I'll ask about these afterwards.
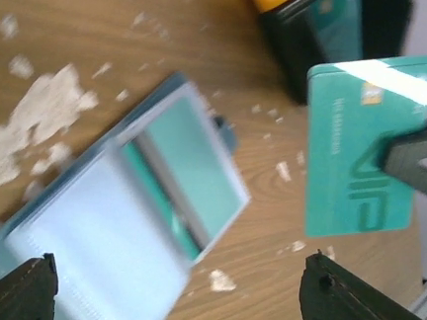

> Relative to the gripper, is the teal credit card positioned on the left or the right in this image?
Right.
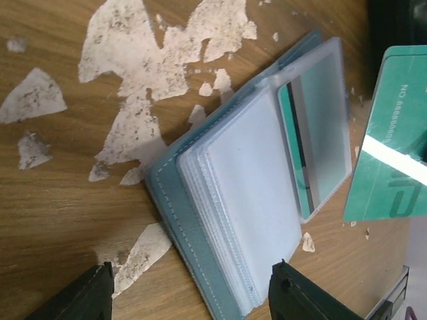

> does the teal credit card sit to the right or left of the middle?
Right.
